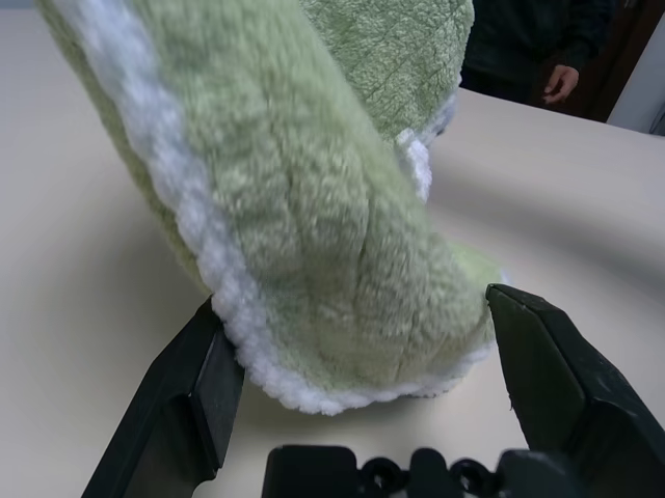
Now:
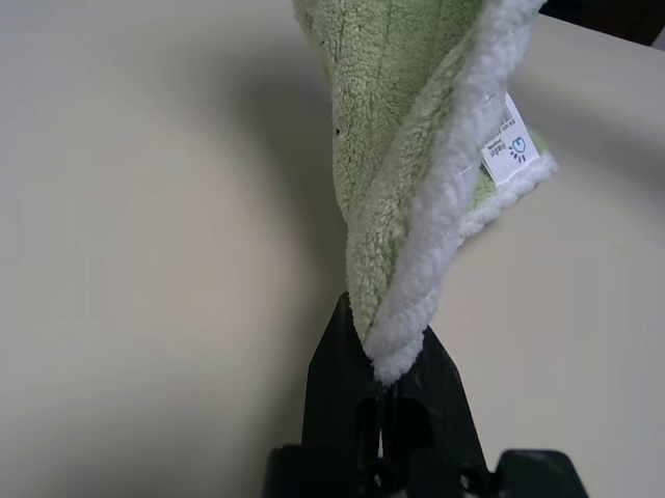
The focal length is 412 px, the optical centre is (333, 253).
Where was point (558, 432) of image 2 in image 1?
[438, 433]
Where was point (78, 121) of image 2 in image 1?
[88, 222]
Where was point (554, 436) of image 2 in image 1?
[434, 436]
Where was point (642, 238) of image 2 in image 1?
[539, 284]
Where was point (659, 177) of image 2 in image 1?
[564, 233]
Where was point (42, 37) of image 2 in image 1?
[63, 157]
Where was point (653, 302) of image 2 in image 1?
hidden
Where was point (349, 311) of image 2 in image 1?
on the gripper
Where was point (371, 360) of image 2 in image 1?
on the gripper
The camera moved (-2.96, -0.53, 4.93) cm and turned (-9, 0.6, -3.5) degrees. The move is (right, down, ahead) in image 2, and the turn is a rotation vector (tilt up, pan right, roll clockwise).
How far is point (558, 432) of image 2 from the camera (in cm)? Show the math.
Match in image 1: (438, 433)
Lens distortion: small
With the camera's turn undone = (438, 433) rotated by (9, -0.6, 3.5) degrees = (419, 365)
Shift in x = 419 - 558 = -139 px
Pixels from centre = 419 - 333 = 86 px
Depth = (focal length · move right - pixels from centre · move ahead) / shift = (412 · (-2.96) - 86 · 4.93) / (-139) = (-1219.52 - 423.98) / (-139) = -1643.5 / (-139) = 11.8 cm
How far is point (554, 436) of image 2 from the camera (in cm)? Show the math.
Match in image 1: (434, 436)
Lens distortion: small
With the camera's turn undone = (434, 436) rotated by (9, -0.6, 3.5) degrees = (415, 368)
Shift in x = 415 - 554 = -139 px
Pixels from centre = 415 - 333 = 82 px
Depth = (focal length · move right - pixels from centre · move ahead) / shift = (412 · (-2.96) - 82 · 4.93) / (-139) = (-1219.52 - 404.26) / (-139) = -1623.78 / (-139) = 11.7 cm
